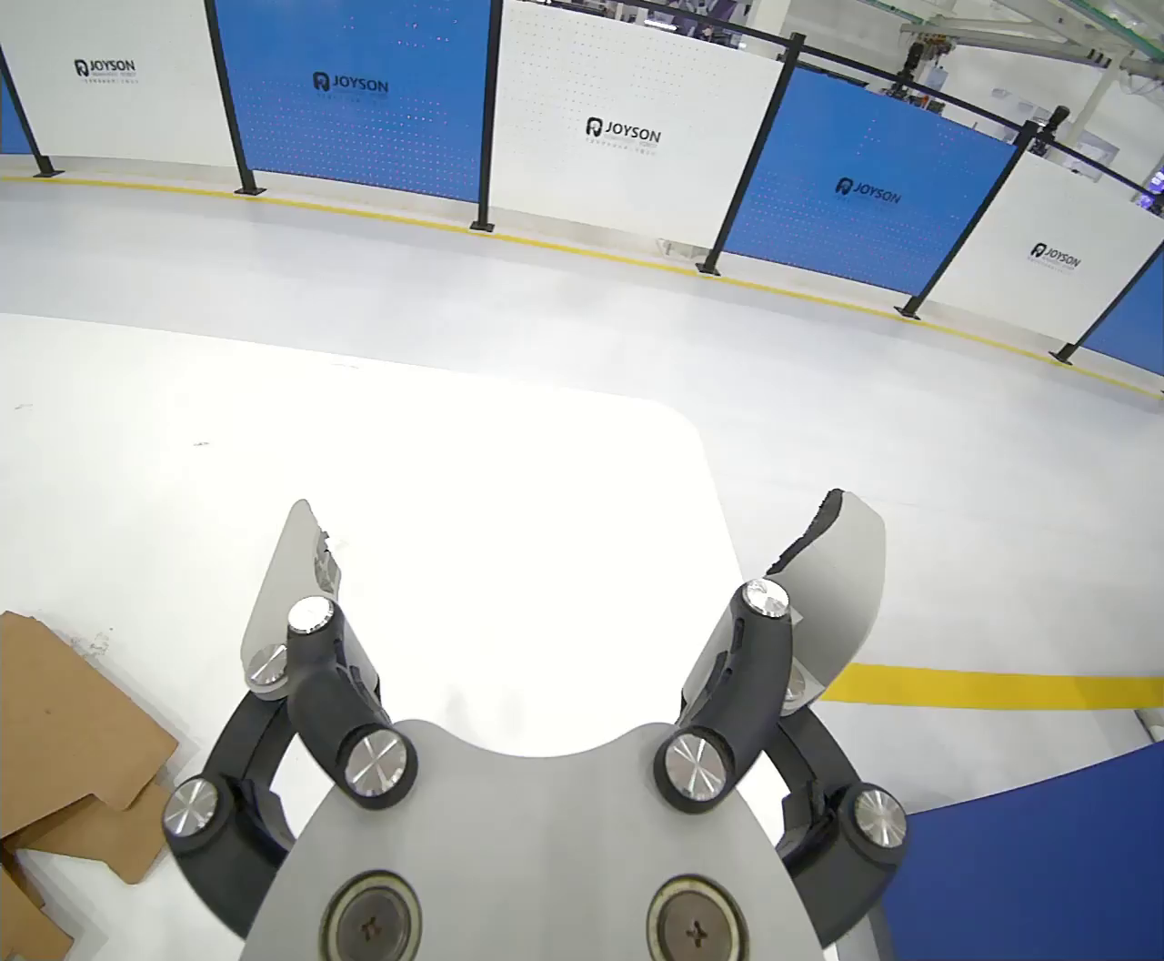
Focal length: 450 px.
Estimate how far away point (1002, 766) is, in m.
0.914
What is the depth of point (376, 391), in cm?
42.2
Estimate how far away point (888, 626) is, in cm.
114.1
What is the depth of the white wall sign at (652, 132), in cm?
227.1
